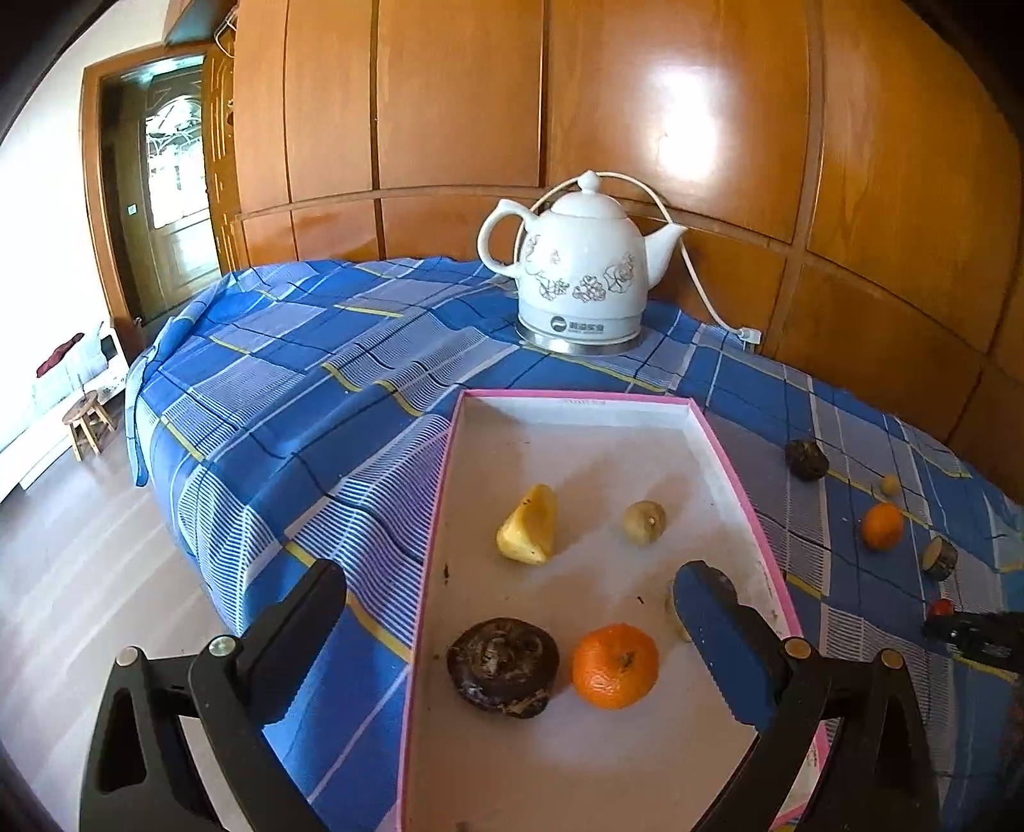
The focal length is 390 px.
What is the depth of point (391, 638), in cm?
17.9
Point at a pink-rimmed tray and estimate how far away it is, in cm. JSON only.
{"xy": [736, 487], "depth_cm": 22.2}
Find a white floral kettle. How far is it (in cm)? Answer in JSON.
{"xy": [580, 282], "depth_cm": 36.0}
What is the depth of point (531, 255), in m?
0.38
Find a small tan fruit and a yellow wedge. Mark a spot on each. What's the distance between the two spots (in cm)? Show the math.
Small tan fruit: pixel (646, 522), depth: about 20.9 cm
Yellow wedge: pixel (528, 525), depth: about 19.3 cm
Offset in the image plane: about 6.7 cm
Depth offset = 20.9 - 19.3 = 1.6 cm
Straight-line distance = sqrt(offset in the image plane^2 + depth offset^2) = sqrt(6.7^2 + 1.6^2) = 6.9 cm
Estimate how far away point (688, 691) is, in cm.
15.2
